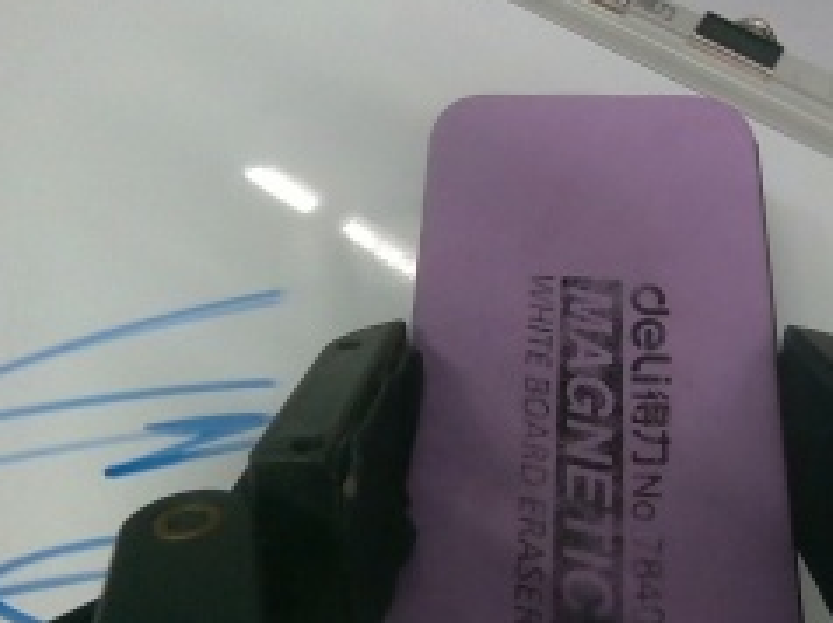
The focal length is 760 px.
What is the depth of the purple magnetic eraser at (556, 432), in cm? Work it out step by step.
Actual size ≈ 4.0 cm
Opposite edges: (421, 432), (778, 432)
Size in the image = 778 − 421 = 357 px
Distance = focal length × actual size ÷ size in the image = 760 × 4.0 ÷ 357 = 8.5 cm
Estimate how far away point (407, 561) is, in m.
0.08
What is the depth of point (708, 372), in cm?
8.8
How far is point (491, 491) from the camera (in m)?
0.08
